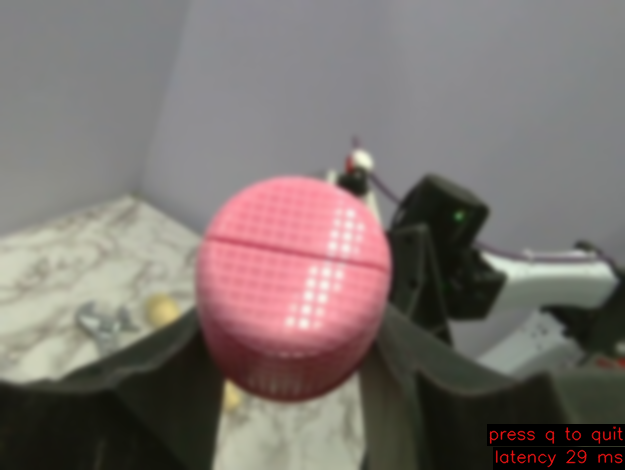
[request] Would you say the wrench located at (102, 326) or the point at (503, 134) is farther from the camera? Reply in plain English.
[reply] I think the point at (503, 134).
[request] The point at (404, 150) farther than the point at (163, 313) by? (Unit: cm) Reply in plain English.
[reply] The point at (404, 150) is 14.9 cm farther back.
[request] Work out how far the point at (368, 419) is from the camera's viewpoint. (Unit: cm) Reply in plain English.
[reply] Close to 11.2 cm.
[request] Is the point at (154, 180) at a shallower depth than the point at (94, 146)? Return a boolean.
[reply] false
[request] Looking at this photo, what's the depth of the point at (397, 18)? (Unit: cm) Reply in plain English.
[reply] Looks like 73.4 cm.
